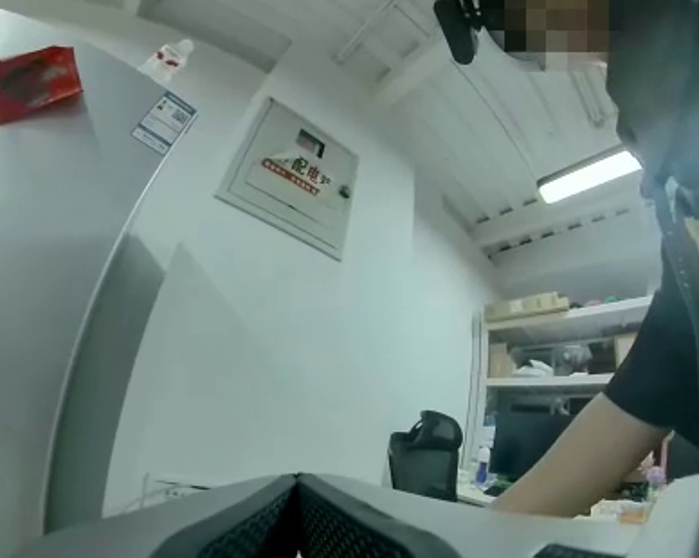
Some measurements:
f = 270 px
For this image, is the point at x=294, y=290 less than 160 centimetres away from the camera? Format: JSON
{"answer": true}

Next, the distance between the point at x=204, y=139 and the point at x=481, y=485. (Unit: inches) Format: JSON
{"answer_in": 82.8}

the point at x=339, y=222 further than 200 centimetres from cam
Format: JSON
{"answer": false}

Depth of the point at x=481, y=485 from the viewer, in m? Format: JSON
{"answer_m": 1.196}

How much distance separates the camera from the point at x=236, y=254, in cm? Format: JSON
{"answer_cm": 74.0}

